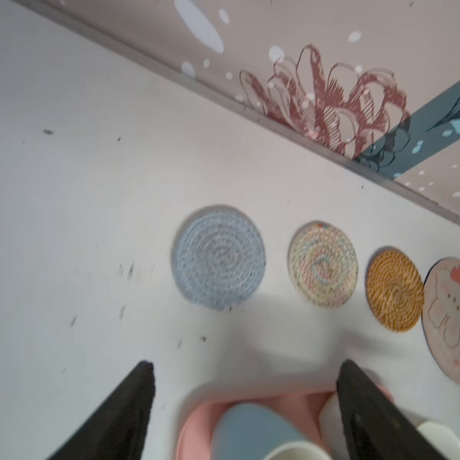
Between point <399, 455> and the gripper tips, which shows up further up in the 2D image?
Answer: the gripper tips
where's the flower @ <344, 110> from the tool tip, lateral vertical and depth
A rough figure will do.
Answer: right by 14 centimeters, up by 6 centimeters, forward by 32 centimeters
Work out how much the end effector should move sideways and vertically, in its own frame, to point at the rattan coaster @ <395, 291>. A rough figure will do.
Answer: right by 22 centimeters, down by 16 centimeters
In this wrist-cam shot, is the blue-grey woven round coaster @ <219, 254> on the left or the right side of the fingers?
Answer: left
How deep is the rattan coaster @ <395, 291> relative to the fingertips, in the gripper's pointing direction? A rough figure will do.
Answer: 23 centimeters
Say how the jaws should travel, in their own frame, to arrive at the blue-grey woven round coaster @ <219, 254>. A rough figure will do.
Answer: left by 3 centimeters, down by 7 centimeters, forward by 18 centimeters
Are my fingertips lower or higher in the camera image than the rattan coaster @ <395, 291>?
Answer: lower
